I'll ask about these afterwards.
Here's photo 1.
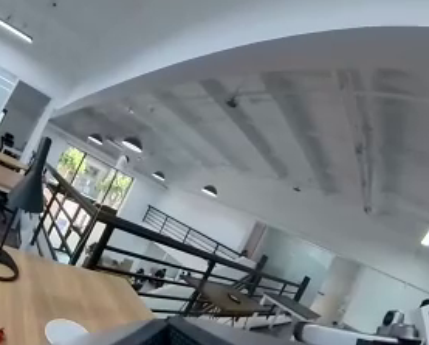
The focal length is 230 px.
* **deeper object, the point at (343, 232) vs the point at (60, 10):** the point at (343, 232)
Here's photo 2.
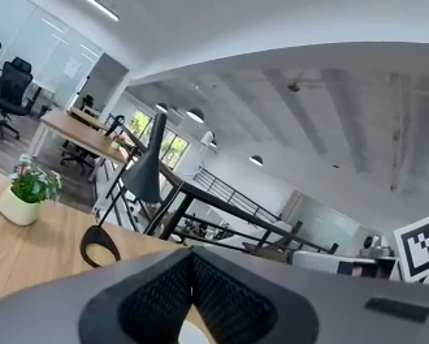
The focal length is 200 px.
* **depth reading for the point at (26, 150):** 6.5 feet
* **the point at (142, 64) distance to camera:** 15.0 feet
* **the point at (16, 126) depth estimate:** 7.3 feet
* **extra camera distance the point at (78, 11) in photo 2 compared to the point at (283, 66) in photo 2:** 5.7 feet
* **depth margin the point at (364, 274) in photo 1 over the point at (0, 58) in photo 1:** 5.5 feet
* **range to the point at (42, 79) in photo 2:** 10.6 feet
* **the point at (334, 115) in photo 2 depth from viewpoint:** 12.2 feet
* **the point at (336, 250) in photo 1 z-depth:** 18.0 feet
